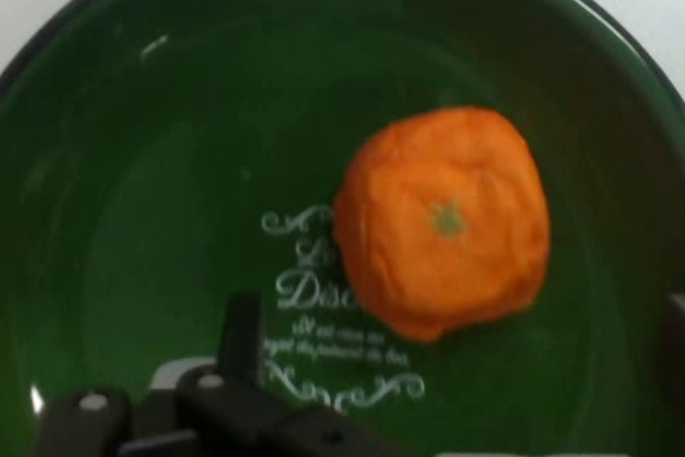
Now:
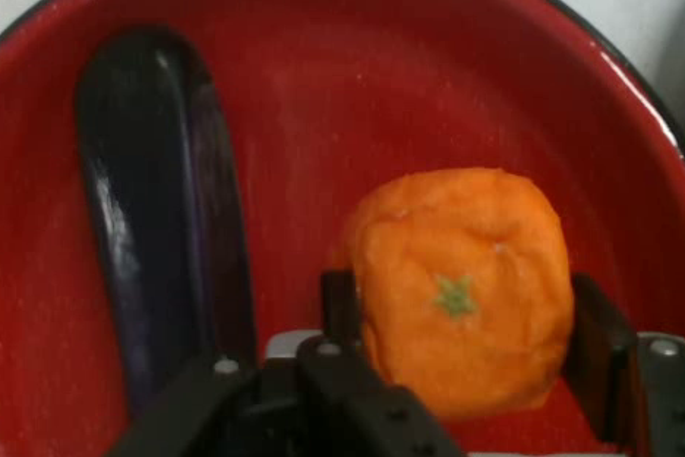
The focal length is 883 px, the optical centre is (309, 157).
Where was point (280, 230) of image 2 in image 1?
out of view
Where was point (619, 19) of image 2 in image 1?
out of view
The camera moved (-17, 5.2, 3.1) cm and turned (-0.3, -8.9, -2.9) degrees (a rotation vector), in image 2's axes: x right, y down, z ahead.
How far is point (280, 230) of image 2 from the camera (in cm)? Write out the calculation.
Match in image 1: out of view, so can't triangulate
Depth by eye: about 26.7 cm
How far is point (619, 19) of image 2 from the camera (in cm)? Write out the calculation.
Match in image 1: out of view, so can't triangulate
Depth by eye: about 26.3 cm
